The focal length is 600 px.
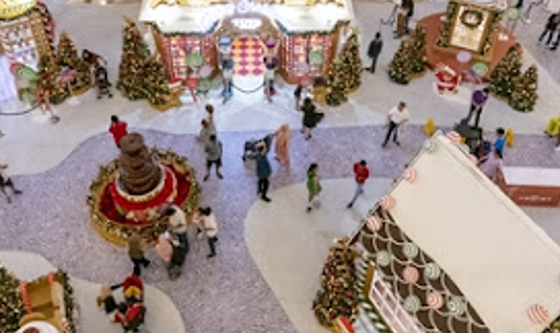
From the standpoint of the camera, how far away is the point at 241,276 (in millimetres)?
11559

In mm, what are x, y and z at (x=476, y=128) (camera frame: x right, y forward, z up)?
(4358, 13945, 907)

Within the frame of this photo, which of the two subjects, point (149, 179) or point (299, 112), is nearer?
point (149, 179)

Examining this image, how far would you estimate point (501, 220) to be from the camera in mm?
7473

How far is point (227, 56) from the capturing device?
15036mm

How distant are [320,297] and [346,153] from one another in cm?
434

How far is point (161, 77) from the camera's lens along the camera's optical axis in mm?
14637

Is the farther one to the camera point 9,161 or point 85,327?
point 9,161

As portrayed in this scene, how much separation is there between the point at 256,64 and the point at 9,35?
20.6ft

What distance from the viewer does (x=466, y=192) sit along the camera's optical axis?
25.4 feet

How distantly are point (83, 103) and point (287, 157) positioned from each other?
5670 millimetres

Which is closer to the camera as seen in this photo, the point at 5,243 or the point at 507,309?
the point at 507,309

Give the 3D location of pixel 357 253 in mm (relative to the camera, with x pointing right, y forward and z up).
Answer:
(1138, 9503, -1312)

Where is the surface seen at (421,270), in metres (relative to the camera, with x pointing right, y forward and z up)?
(1.79, 8.16, -1.32)

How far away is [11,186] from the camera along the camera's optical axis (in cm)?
1259

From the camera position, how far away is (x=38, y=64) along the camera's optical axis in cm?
1464

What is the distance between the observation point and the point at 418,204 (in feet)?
26.6

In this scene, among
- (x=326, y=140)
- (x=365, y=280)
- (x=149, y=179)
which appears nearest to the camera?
(x=365, y=280)

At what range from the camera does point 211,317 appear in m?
10.9

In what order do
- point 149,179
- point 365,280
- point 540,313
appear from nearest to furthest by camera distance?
point 540,313 → point 365,280 → point 149,179

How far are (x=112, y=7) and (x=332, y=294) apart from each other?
12.7 metres

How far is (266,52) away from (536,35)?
27.8ft

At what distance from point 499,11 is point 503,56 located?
1256 millimetres
